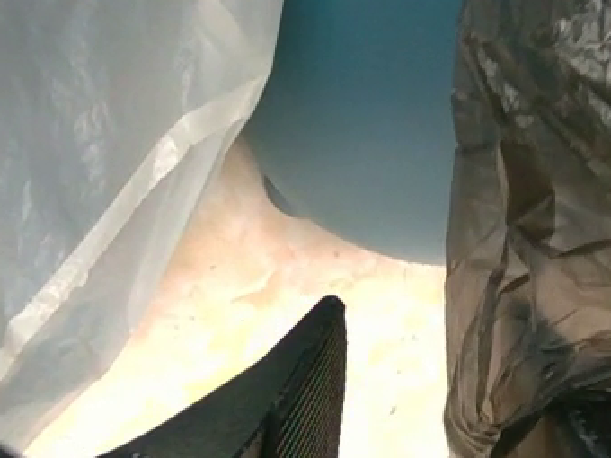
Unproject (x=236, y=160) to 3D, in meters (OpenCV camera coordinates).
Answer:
(-0.031, -0.033, 0.379)

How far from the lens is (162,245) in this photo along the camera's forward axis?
0.256 metres

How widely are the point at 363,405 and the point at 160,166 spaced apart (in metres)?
0.201

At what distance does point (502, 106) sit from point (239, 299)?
27.8 cm

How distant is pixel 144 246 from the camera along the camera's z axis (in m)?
0.251

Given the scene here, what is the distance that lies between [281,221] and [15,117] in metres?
0.198

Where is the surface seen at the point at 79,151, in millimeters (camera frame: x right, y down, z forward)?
(-58, -20, 215)

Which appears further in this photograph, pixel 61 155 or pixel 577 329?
pixel 61 155

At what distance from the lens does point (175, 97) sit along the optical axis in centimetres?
23.5

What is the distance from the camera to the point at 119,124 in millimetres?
222

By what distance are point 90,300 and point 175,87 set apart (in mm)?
69

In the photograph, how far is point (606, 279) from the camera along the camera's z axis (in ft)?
0.334

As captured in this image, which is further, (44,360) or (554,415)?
(44,360)

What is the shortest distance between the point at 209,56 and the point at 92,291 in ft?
0.254

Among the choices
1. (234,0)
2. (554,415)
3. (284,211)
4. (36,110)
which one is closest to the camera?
(554,415)

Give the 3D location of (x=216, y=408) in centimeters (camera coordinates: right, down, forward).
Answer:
(-1.0, 2.1, 9.6)

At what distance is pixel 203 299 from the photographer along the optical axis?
1.212 ft

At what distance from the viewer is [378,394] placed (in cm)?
39.7

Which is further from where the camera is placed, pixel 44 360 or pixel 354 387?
pixel 354 387

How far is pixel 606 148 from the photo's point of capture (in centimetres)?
10.0

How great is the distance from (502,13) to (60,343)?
18.1 centimetres

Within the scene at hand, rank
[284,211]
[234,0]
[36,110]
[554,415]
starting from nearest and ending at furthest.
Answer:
[554,415] < [36,110] < [234,0] < [284,211]

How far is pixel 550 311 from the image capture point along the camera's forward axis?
10.6cm
